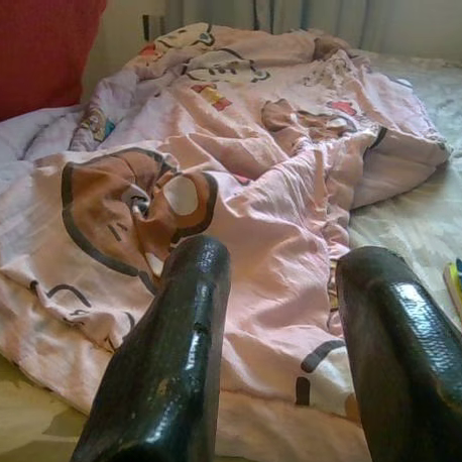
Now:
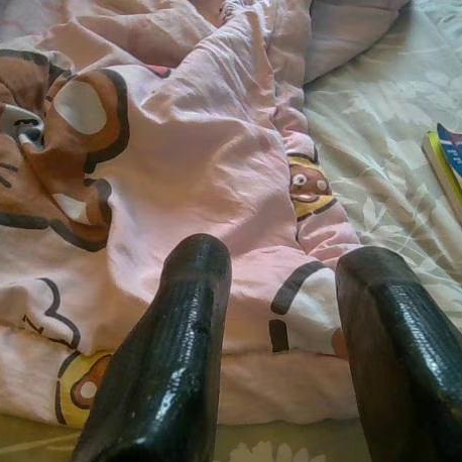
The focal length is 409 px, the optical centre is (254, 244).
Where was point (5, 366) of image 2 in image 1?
[85, 371]
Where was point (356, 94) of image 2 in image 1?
[393, 224]
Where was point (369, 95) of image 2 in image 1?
[404, 227]
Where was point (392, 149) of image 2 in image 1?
[418, 272]
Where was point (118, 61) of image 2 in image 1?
[212, 167]
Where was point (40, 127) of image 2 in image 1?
[147, 203]
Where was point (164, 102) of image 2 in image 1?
[243, 202]
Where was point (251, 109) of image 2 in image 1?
[306, 220]
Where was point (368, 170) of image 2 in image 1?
hidden
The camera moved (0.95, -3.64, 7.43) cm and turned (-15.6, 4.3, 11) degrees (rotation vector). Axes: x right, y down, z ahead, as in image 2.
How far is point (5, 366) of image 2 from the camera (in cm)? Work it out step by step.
Same point in image 1: (85, 371)
Lens distortion: small
Without the rotation = (85, 371) rotated by (15.6, -4.3, -11) degrees = (75, 290)
Disparity in y = 290 - 366 = -76 px
Pixels from centre = 290 - 244 = 46 px
Depth = (focal length * move down - pixels from centre * move ahead) / disparity = (409 * (-3.64) - 46 * 7.43) / (-76) = (-1488.76 - 341.78) / (-76) = -1830.54 / (-76) = 24.1 cm
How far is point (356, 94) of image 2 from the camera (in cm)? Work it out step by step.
Same point in image 1: (393, 224)
Lens distortion: small
Without the rotation = (393, 224) rotated by (15.6, -4.3, -11) degrees = (349, 85)
Disparity in y = 85 - 94 = -9 px, too small to triangulate
Depth ~ 44.7 cm
